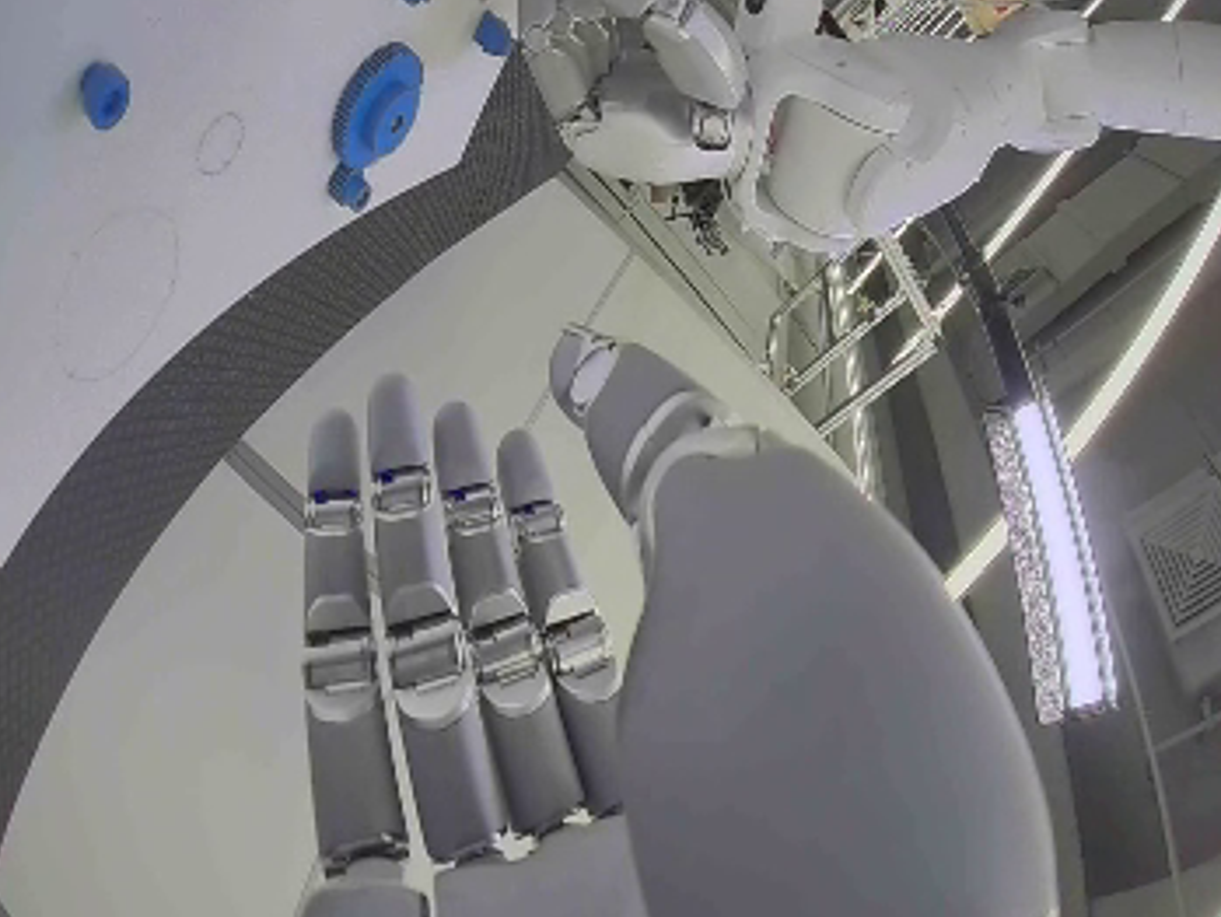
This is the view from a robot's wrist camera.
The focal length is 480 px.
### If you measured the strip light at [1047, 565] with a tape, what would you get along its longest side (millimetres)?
363 millimetres

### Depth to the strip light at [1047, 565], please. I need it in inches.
21.4 inches

